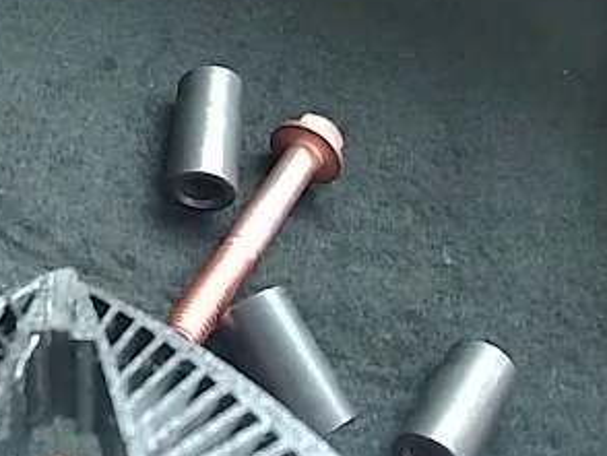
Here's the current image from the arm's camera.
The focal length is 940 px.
Point (531, 77) has a depth from the camera of thirty-three centimetres.
Of point (494, 308) and point (15, 256), the one farther from the camera is point (494, 308).
Point (269, 298) lies at roughly twenty-one centimetres from the camera.
